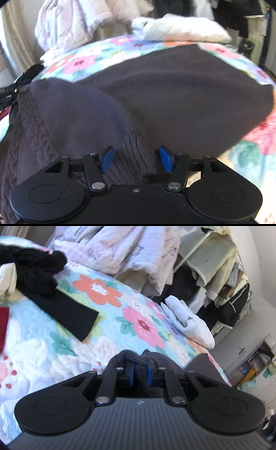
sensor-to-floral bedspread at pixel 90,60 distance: 17.0 in
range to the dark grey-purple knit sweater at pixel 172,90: 9.1 in
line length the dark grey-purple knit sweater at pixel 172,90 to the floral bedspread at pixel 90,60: 14.1 in
